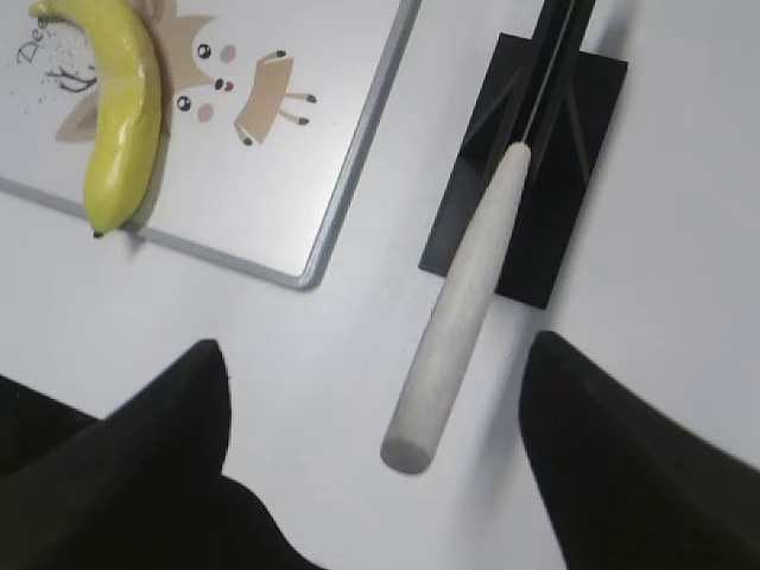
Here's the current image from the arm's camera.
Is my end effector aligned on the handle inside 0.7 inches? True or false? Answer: false
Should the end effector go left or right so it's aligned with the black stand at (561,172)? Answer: right
